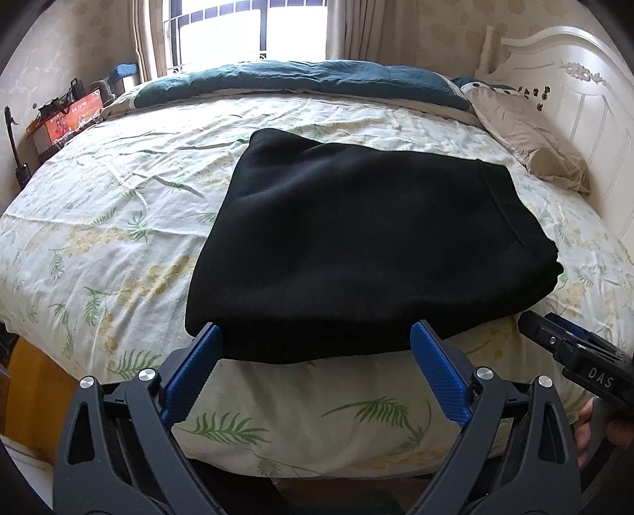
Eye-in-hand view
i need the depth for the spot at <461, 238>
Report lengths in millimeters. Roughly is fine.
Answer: 163
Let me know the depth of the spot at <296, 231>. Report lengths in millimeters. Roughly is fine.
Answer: 157
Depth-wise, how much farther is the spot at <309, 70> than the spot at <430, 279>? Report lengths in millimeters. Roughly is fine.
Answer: 533
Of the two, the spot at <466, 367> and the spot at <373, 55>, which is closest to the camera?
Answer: spot at <466, 367>
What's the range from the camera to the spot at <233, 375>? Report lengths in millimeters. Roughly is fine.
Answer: 141
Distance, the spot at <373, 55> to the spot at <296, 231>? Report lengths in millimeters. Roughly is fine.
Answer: 1675
